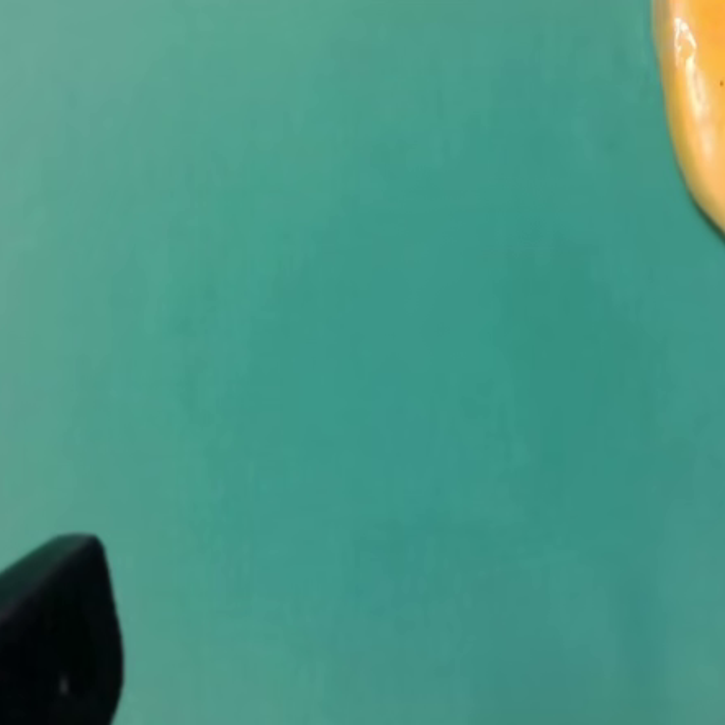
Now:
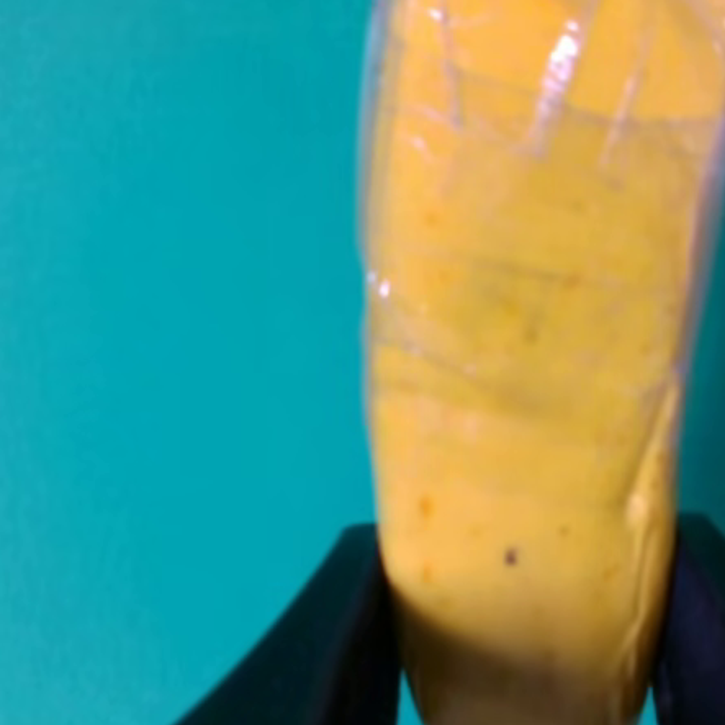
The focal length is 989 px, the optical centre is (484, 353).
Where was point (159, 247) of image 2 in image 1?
[432, 45]
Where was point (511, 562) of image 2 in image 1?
out of view
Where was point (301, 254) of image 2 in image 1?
[518, 57]
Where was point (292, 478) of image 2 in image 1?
[495, 195]
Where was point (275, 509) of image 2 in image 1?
[481, 215]
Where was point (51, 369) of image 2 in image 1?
[350, 111]
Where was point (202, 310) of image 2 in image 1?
[452, 84]
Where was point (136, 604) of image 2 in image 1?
[377, 275]
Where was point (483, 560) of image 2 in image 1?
out of view
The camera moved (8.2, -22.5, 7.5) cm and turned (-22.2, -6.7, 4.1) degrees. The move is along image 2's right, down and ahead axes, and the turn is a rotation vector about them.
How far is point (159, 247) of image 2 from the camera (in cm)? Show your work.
Match in image 1: (432, 45)
Lens distortion: small
With the camera's turn undone = (432, 45) rotated by (22.2, 6.7, -4.1) degrees = (508, -460)
Shift in y = -460 - 247 = -707 px
Pixels from centre = -460 - 353 = -813 px
Depth = (focal length * move down - pixels from centre * move ahead) / shift = (989 * (-22.5) - (-813) * 7.5) / (-707) = (-22252.5 - (-6097.5)) / (-707) = -16155 / (-707) = 22.9 cm
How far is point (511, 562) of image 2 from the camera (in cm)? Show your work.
Match in image 1: out of view, so can't triangulate
Depth by eye ~ 10.8 cm
